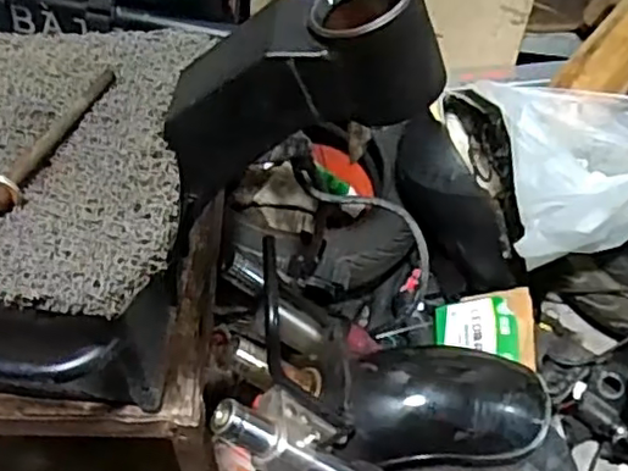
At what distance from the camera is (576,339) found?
987mm

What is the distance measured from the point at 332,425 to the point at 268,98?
314 mm

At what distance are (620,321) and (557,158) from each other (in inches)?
9.83

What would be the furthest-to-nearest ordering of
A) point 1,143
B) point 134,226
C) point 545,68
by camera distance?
point 545,68
point 1,143
point 134,226

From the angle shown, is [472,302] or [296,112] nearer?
[296,112]

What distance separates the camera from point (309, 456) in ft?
1.728

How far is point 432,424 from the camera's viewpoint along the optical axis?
1.943 ft

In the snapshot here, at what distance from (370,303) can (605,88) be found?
415 mm

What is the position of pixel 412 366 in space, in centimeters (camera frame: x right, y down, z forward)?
(8.9, 12.1, 67.7)

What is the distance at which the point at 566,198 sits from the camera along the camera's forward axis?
85.5 centimetres

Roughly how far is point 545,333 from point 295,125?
0.722m

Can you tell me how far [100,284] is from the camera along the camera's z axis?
13.18 inches

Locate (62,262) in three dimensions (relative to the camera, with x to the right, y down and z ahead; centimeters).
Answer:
(-12.4, 1.4, 34.6)

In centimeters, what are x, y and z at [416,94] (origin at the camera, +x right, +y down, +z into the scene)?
(4.8, -6.8, 35.3)

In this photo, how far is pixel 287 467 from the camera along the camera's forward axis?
0.517m

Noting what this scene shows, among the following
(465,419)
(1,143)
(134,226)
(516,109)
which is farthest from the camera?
(516,109)

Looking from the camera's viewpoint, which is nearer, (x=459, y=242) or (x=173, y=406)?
(x=173, y=406)

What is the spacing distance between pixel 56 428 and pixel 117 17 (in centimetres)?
39.5

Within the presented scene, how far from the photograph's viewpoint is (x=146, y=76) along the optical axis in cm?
42.5

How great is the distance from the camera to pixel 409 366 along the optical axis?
2.218ft

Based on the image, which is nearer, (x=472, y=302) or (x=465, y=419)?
(x=465, y=419)

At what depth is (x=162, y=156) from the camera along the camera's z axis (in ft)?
1.169

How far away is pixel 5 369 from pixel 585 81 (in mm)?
848
